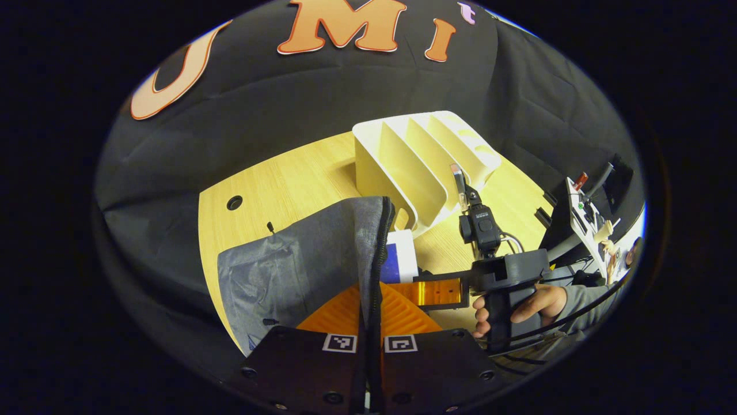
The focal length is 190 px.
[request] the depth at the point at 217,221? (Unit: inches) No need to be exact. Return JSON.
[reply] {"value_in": 15}
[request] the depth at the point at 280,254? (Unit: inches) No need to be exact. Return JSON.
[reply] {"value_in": 12}
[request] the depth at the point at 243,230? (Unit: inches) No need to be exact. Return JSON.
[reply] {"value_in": 15}
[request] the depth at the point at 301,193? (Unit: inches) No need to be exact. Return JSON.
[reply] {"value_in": 18}
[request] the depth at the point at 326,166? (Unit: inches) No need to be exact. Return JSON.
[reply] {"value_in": 20}
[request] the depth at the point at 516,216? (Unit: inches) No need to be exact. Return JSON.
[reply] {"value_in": 17}
